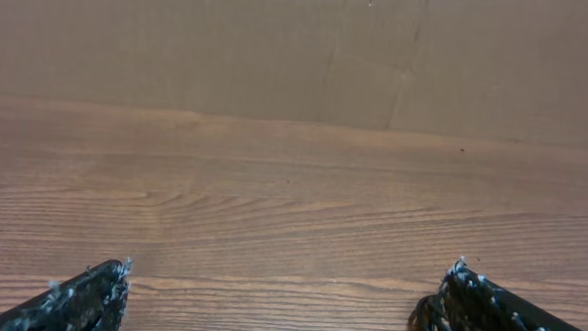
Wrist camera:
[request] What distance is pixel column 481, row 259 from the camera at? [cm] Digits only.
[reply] 36.7
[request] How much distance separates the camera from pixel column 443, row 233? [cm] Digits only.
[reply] 39.8
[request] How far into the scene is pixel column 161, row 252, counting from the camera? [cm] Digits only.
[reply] 30.8
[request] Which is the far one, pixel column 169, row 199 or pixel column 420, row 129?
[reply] pixel column 420, row 129
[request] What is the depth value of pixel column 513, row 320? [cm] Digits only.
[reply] 6.8
